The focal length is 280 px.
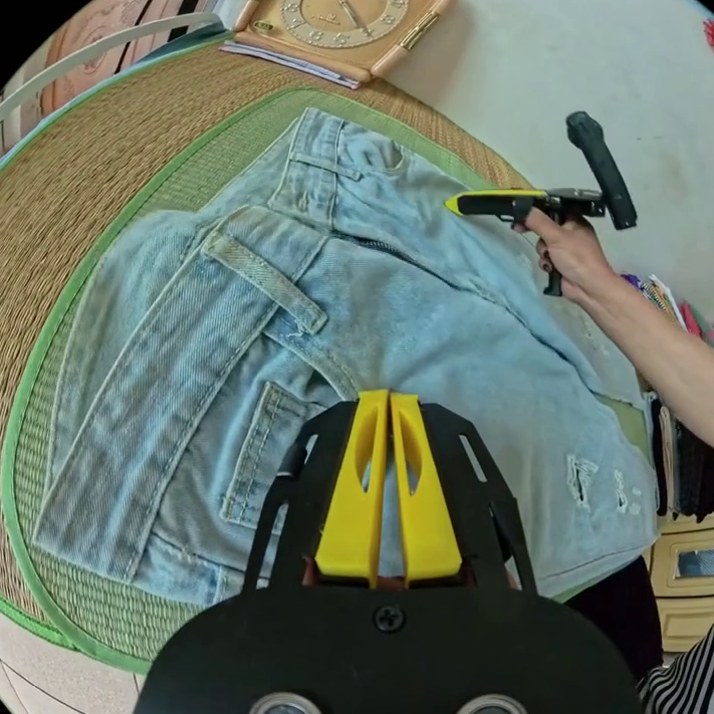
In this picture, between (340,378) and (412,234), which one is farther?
(412,234)

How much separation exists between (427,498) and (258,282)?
0.183 meters

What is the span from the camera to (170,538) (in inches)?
4.95

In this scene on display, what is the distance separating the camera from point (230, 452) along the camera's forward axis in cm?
16.3

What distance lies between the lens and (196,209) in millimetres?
226

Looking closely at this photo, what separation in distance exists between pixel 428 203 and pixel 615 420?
600mm

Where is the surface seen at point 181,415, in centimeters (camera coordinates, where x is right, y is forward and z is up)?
(-11.2, 15.9, -3.2)

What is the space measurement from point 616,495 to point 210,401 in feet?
2.207

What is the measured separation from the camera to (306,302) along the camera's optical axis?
209 millimetres

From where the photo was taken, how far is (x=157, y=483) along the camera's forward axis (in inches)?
5.36

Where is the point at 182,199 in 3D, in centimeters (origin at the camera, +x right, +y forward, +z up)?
(-16.7, 22.5, 15.4)

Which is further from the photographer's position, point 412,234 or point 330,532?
point 412,234

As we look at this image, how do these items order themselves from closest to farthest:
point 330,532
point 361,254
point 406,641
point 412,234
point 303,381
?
point 406,641 → point 330,532 → point 303,381 → point 361,254 → point 412,234

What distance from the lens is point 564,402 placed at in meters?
0.370

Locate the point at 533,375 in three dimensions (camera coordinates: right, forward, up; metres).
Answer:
(0.246, 0.348, -0.018)

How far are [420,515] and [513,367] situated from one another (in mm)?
319

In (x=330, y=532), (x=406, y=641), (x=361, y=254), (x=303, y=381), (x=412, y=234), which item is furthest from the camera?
(x=412, y=234)

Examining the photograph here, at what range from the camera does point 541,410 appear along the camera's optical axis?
0.331 m

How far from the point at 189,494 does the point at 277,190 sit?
28.0 centimetres

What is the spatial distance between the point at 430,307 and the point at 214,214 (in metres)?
0.222

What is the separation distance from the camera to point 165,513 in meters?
0.131

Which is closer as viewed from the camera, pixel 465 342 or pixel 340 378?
pixel 340 378

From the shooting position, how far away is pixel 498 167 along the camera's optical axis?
710 mm
